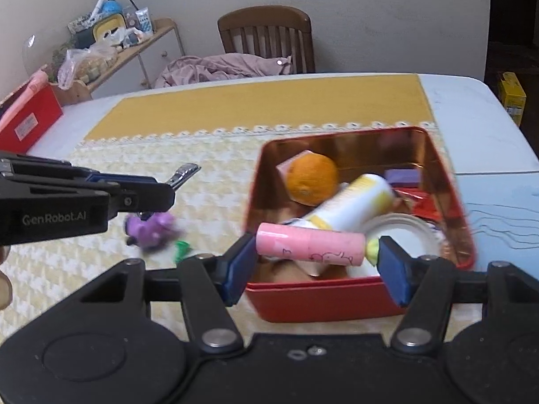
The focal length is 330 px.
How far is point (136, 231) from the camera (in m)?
0.313
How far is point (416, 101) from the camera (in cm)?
50.8
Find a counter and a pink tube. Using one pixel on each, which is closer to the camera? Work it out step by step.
Counter: at (503, 200), depth ≈ 33.5 cm
Pink tube: at (310, 245), depth ≈ 14.1 cm
Depths: 14.1 < 33.5
Closer: pink tube
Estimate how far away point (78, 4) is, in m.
0.965
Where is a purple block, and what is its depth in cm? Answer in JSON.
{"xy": [402, 177], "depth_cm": 35.3}
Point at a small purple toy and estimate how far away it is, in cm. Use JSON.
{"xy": [152, 228], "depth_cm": 32.1}
